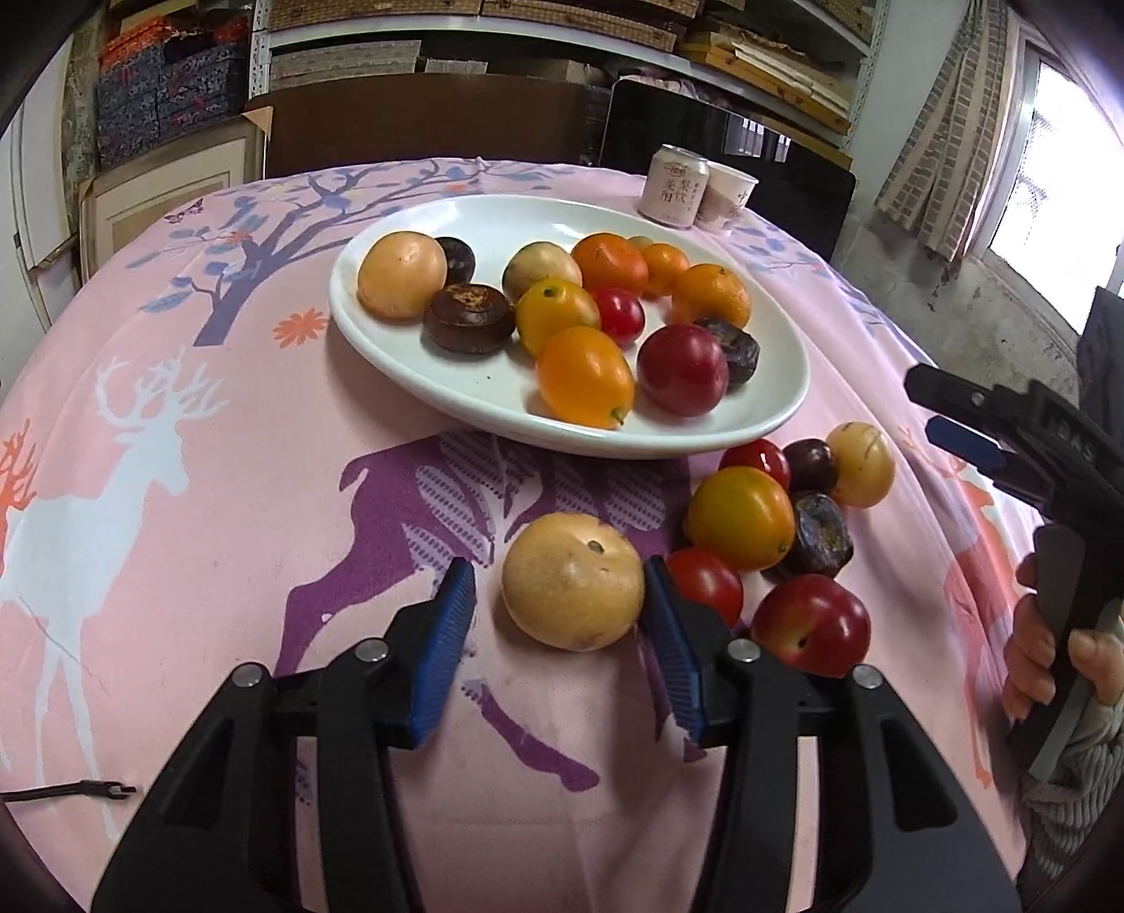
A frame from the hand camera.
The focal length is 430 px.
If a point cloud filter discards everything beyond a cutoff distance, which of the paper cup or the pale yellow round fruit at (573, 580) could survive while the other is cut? The pale yellow round fruit
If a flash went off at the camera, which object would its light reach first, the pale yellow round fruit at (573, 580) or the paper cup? The pale yellow round fruit
